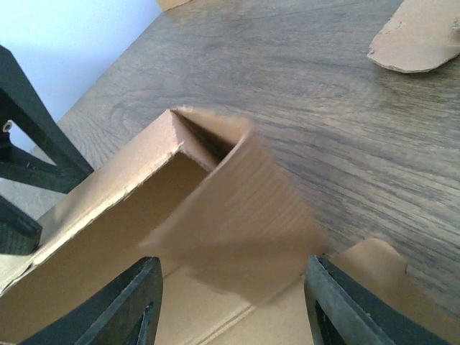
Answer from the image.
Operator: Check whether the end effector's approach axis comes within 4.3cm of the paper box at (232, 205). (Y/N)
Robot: Y
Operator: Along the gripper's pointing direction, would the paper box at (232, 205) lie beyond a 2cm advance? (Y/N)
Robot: N
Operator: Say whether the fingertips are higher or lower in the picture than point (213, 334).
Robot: higher
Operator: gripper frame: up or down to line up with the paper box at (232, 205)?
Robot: up
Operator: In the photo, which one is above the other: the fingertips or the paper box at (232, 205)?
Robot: the paper box at (232, 205)
